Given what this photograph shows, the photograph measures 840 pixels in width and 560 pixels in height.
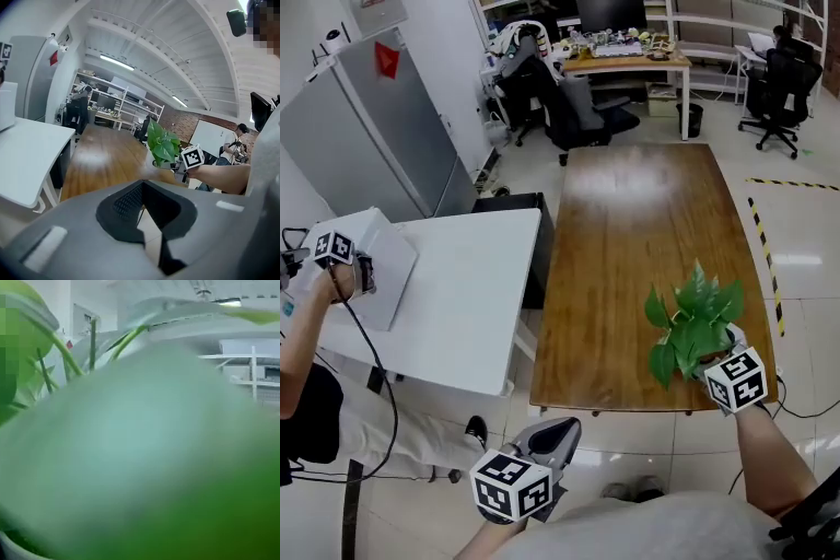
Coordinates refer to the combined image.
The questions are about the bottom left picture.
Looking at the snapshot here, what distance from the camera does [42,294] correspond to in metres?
1.571

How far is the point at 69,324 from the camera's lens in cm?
171.5

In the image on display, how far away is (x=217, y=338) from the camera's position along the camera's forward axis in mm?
3607

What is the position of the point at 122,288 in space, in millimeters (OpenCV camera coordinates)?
(-160, -2188, 2566)

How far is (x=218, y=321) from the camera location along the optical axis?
3256mm

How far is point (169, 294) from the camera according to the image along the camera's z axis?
279.0 centimetres

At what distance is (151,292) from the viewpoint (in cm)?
274.9

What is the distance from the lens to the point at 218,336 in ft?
11.441

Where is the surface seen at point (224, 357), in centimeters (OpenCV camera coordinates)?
(142.3, -103.0, 284.4)

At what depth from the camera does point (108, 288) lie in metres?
2.299

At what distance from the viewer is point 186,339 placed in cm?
376.1

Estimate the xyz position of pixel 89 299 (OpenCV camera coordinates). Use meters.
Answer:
(-0.558, -1.582, 1.963)
